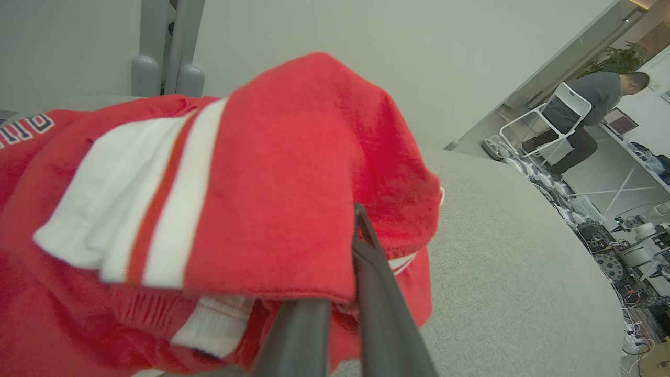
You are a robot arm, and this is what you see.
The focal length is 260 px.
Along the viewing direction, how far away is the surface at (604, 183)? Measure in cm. 256 cm
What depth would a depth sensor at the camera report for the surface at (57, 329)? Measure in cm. 10 cm
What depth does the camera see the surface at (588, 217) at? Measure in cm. 214 cm
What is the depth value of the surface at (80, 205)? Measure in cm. 10 cm
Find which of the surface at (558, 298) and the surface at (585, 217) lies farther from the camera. the surface at (585, 217)
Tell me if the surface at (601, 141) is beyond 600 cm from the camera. nope
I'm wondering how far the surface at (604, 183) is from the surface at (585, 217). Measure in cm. 85 cm
